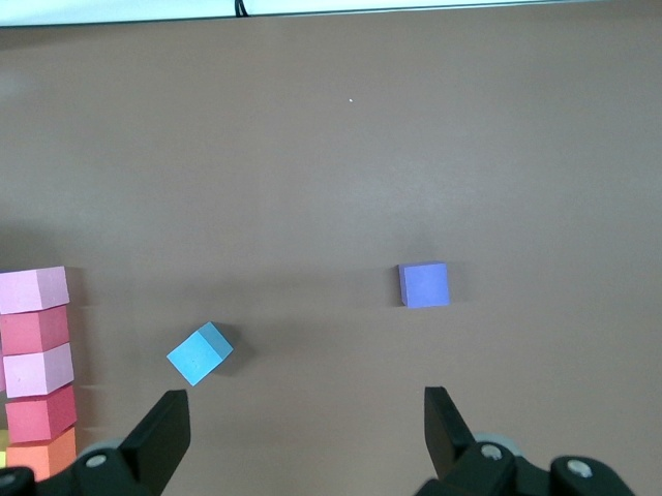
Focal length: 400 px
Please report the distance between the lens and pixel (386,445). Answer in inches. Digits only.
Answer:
25.1
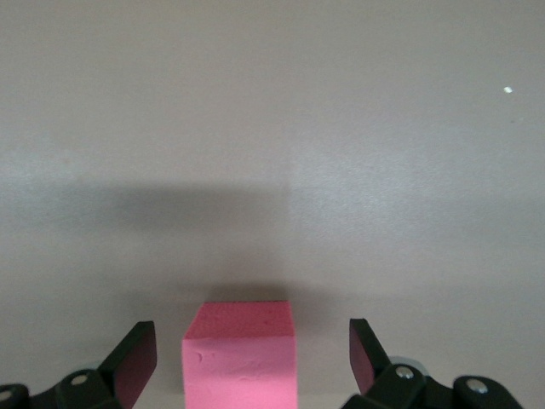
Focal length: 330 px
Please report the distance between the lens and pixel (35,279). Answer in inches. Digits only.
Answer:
8.7
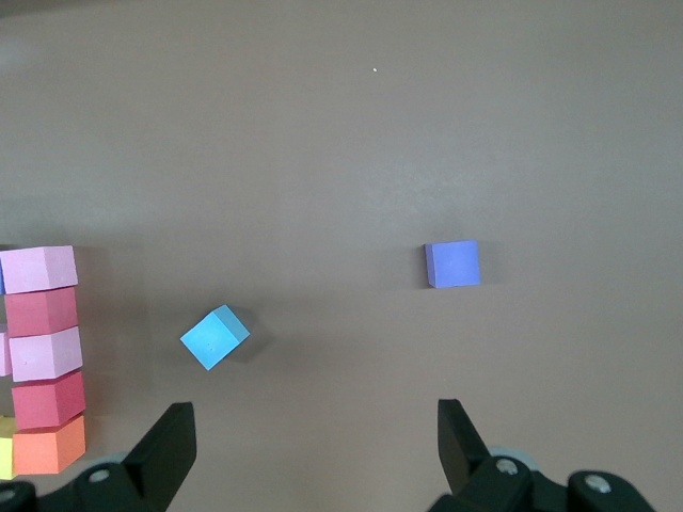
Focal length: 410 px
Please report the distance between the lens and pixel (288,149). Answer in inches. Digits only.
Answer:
23.9
